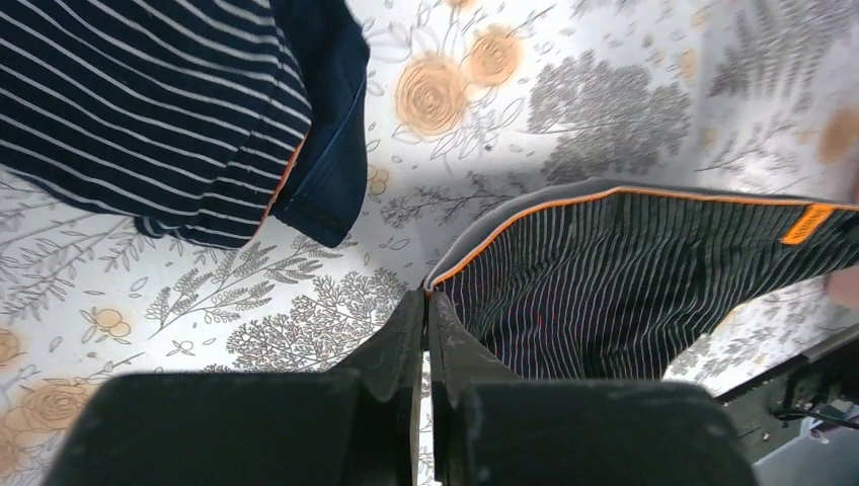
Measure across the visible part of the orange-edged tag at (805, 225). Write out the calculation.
True size ≈ 3.0 cm
Edges: (788, 244), (825, 204)
Size in pixels = √((825 - 788)² + (244 - 204)²) = 54 px
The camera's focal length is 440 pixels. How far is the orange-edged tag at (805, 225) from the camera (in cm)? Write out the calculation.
Depth = focal length × true size / size in pixels = 440 × 3.0 / 54 = 24.4 cm
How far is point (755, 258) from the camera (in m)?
0.257
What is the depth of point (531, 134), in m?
0.256
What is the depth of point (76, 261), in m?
0.193
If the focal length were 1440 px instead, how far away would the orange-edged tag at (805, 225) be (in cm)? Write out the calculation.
Depth = focal length × true size / size in pixels = 1440 × 3.0 / 54 = 80.0 cm
